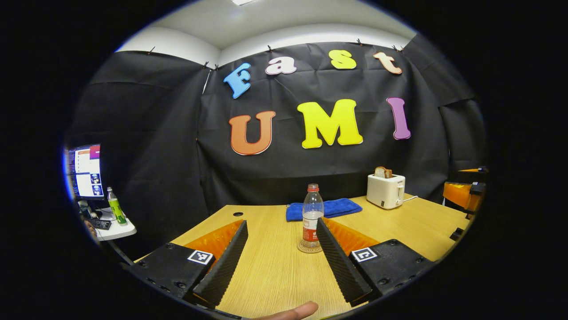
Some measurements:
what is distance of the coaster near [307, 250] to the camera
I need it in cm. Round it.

31 centimetres

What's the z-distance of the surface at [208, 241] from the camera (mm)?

89 millimetres

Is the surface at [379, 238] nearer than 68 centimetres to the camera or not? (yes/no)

yes

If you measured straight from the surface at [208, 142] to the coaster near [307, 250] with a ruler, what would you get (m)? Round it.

0.85 metres

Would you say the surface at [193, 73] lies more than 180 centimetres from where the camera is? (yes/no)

no

